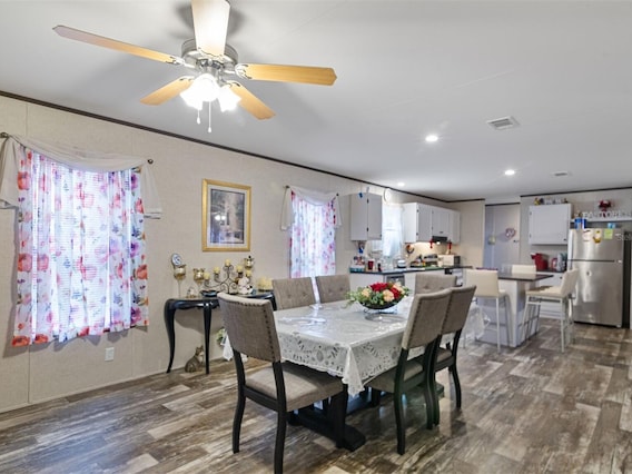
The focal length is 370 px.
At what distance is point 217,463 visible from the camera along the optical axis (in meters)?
2.19

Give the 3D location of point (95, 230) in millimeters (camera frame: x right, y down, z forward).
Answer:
(-1953, -54, 3154)

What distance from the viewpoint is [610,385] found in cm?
358

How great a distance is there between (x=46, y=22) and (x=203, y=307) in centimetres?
254

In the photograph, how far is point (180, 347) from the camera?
3777 millimetres

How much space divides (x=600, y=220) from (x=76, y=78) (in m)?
7.90

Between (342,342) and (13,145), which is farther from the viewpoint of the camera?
(13,145)

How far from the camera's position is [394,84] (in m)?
2.52

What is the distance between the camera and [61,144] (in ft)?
9.75

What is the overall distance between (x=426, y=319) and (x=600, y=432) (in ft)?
5.26

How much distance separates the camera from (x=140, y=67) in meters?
2.30

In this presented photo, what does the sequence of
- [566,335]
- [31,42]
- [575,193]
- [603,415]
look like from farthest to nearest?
[575,193], [566,335], [603,415], [31,42]

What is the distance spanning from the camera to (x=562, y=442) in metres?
2.55

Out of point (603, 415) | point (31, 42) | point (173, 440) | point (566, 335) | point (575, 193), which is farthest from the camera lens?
point (575, 193)

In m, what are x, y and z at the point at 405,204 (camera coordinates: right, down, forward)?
(1.75, -0.64, 7.28)

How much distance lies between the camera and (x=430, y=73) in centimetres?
238

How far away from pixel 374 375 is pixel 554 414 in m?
1.74

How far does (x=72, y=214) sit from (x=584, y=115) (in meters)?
4.33

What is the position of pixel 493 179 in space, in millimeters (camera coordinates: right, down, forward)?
(2837, -919, 6009)

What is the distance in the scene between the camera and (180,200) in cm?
378

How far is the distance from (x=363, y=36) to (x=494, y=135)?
7.38ft

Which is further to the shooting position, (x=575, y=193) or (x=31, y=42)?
(x=575, y=193)

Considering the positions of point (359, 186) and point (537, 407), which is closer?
point (537, 407)
